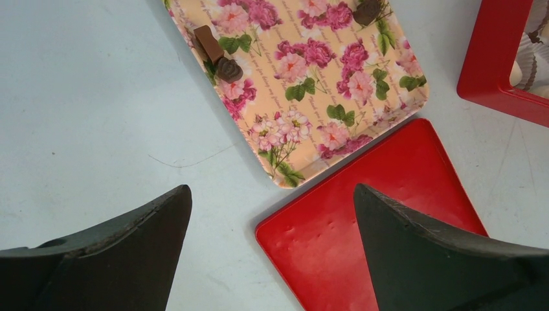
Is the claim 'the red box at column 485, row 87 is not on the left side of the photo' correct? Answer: yes
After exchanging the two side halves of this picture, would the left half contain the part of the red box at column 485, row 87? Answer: yes
